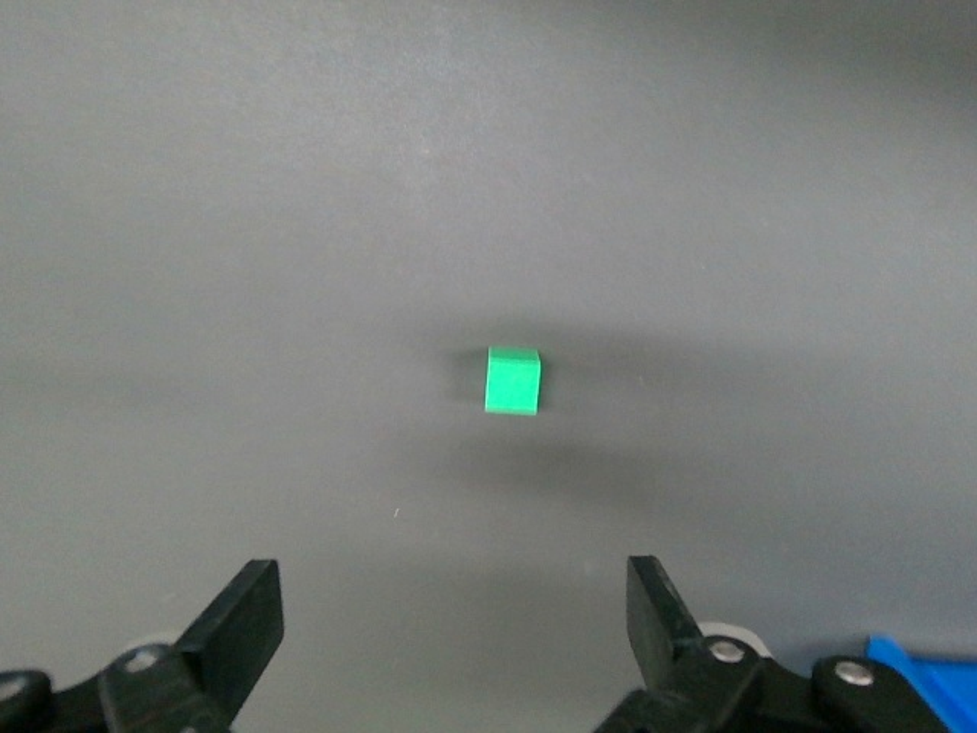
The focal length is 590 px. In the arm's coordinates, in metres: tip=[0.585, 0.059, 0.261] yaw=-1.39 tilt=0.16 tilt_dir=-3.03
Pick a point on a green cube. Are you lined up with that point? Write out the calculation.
Green cube: pixel (513, 367)
Going straight down, the gripper lands at: (482, 367)
Error right in the picture ≈ 0.021 m
Error up in the picture ≈ 0.006 m
Picture right, in the arm's axes = (cos(yaw), sin(yaw)) = (cos(-1.39), sin(-1.39)) = (0.180, -0.984)
Picture up, in the arm's axes = (-sin(yaw), cos(yaw)) = (0.984, 0.180)
Move = error right × picture right + error up × picture up = 0.021 × (0.180, -0.984) + 0.006 × (0.984, 0.180) = (0.010, -0.020) m
New position = tip + move = (0.585, 0.059) + (0.010, -0.020) = (0.595, 0.039) m
Distance to move = √(0.010² + (-0.020)²) = 0.022 m
Lined up (within 0.02 m)? 0.022 ≥ 0.02, so no
